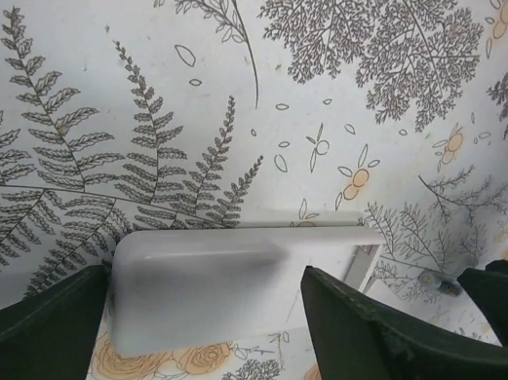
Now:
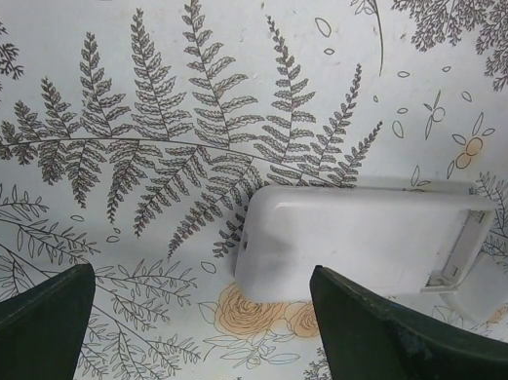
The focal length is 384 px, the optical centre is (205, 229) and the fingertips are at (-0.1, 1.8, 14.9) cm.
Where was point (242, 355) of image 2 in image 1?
out of view
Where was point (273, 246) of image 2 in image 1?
[145, 299]
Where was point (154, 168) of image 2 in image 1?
out of view
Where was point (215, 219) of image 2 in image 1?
[78, 267]
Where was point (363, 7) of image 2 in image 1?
[230, 34]
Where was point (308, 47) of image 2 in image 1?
[170, 77]
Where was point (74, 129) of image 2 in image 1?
out of view
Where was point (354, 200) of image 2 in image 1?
[235, 243]
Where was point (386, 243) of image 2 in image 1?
[272, 284]
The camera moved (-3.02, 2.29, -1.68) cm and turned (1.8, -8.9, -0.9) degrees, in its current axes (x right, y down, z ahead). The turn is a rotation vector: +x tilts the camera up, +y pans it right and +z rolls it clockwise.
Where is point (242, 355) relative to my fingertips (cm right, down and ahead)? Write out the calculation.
Same point in image 1: out of view, so can't triangulate
Depth: about 21.2 cm
Right of the camera = (x - centre x) * depth / focal length = (242 - 205) * 21.2 / 384 = 2.0 cm
Down from the camera = (y - centre y) * depth / focal length = (355 - 229) * 21.2 / 384 = 7.0 cm
From the fingertips = (right, down, depth) - fingertips = (2.0, 7.0, 21.2) - (-0.1, 1.8, 14.9) = (2.1, 5.2, 6.3) cm
Between the fingers? no
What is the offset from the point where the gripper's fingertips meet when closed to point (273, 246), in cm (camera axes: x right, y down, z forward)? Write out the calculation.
Same point in image 1: (145, 299)
Lens distortion: small
With the camera's turn undone = (145, 299) rotated by (-1.8, 8.9, 0.9) degrees = (204, 310)
Disparity in x = 204 - 273 = -69 px
Pixels from centre = 204 - 205 = -1 px
Depth = (focal length * move right - pixels from centre * move ahead) / disparity = (384 * (-3.02) - (-1) * (-1.68)) / (-69) = (-1159.68 - 1.68) / (-69) = -1161.36 / (-69) = 16.8 cm
Right of the camera = (x - centre x) * depth / focal length = (273 - 205) * 16.8 / 384 = 3.0 cm
Down from the camera = (y - centre y) * depth / focal length = (246 - 229) * 16.8 / 384 = 0.7 cm
From the fingertips = (right, down, depth) - fingertips = (3.0, 0.7, 16.8) - (-0.1, 1.8, 14.9) = (3.1, -1.1, 1.9) cm
Between the fingers? no
